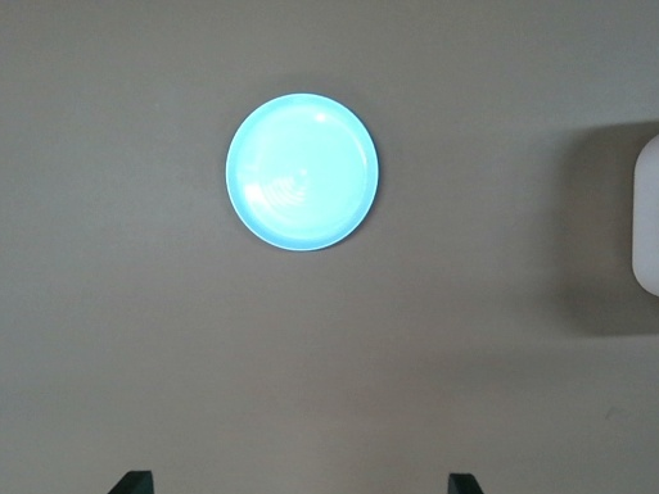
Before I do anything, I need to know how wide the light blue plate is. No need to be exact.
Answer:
18 centimetres
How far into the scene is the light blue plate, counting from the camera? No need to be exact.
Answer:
61 centimetres
